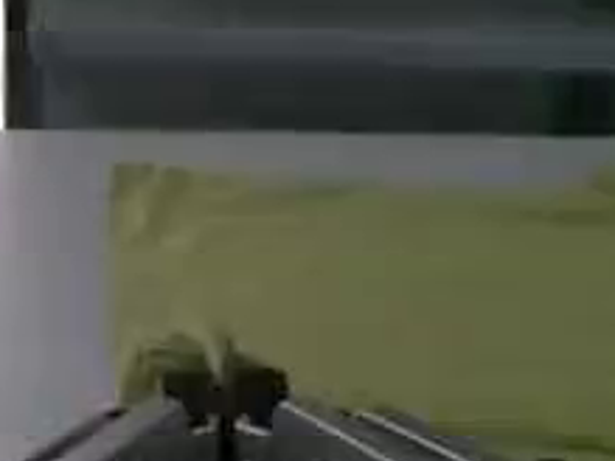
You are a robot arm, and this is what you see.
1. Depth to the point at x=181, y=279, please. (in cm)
about 38.1 cm
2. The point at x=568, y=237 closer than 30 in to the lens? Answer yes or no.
yes
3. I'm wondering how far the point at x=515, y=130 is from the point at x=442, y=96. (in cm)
about 15.4 cm
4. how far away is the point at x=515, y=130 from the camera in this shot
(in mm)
about 1626 mm
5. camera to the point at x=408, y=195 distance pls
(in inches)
about 19.6 in
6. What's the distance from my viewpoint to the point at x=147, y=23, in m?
about 1.075 m
